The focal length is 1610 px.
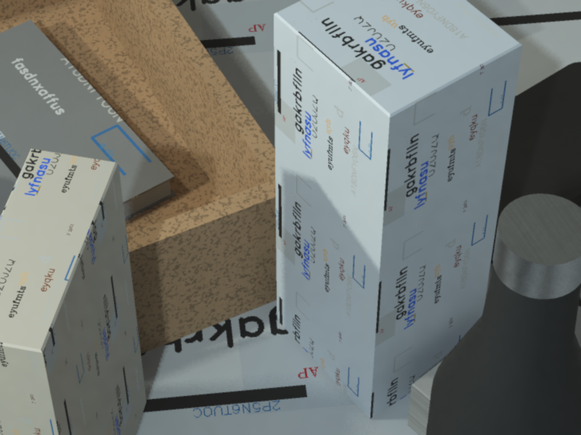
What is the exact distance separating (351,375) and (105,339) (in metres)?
0.13

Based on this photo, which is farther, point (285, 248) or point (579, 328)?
point (579, 328)

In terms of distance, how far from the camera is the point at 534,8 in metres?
0.93

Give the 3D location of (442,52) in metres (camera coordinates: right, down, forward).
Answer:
(0.058, -0.063, 0.612)

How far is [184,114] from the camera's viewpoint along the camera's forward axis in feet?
2.73

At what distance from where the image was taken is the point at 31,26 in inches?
35.00

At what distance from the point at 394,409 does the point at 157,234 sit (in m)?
0.14

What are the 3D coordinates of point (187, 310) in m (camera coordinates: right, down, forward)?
(-0.048, 0.044, 0.755)

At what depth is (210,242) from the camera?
728mm

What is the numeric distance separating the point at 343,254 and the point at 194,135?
0.17 m

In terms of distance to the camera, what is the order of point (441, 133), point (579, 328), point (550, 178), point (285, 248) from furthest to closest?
point (550, 178) → point (579, 328) → point (285, 248) → point (441, 133)

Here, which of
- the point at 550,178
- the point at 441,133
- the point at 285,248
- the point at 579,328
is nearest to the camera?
the point at 441,133

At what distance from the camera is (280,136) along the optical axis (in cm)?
67.4

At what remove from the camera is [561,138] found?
844 millimetres

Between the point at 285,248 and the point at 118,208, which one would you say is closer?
the point at 118,208

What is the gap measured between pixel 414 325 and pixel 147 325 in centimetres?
12.9

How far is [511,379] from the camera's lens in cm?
54.1

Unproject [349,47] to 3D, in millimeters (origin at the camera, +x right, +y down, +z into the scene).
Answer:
(23, -65, 614)

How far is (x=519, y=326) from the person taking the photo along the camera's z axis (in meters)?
0.52

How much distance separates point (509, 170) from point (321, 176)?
0.20 m

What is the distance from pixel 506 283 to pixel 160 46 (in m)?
0.36

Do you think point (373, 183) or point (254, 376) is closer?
point (373, 183)

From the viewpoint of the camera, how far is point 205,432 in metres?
0.73
